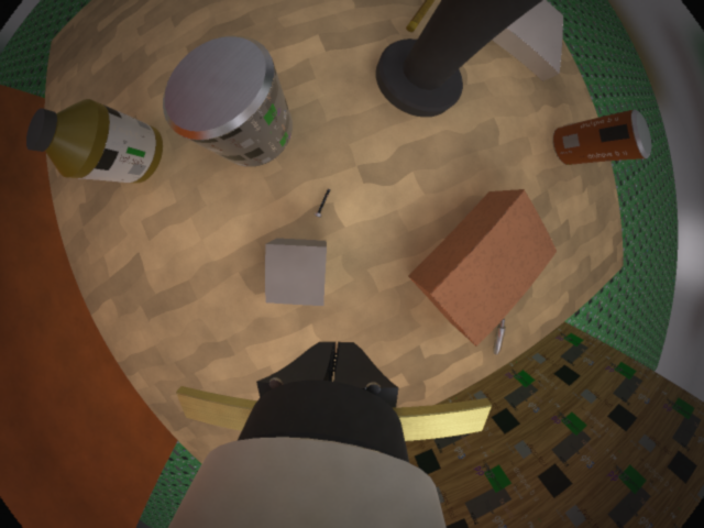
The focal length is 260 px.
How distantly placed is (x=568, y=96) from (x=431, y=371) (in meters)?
0.443

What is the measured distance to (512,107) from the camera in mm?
235

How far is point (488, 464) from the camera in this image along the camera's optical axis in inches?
13.19

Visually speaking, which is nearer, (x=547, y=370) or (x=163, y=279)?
(x=163, y=279)

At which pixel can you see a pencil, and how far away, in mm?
(419, 15), 195 mm

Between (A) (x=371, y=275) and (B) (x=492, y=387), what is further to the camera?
(B) (x=492, y=387)

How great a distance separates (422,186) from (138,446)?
63.9 cm

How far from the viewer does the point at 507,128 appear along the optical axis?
0.240 m

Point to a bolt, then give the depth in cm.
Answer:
[322, 204], 23.2 cm

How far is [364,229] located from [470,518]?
0.483m

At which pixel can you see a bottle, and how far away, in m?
(100, 144), 0.118 m

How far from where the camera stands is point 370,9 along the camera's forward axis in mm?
197

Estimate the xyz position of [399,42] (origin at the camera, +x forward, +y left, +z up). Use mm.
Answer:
(193, -48, 221)

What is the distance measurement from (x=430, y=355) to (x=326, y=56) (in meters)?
0.346

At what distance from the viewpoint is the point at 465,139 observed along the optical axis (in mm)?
239

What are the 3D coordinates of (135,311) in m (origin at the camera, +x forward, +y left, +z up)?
(0.235, 0.258, -0.057)

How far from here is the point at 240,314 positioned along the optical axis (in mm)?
250

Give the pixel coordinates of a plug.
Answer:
[499, 338]

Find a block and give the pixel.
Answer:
[295,272]

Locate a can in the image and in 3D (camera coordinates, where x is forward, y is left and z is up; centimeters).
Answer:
[230, 101], at (11.4, 6.7, 8.9)

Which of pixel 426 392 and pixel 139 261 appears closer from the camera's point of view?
pixel 139 261

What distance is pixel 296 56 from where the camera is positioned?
0.204 metres

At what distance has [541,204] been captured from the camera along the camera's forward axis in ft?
0.861
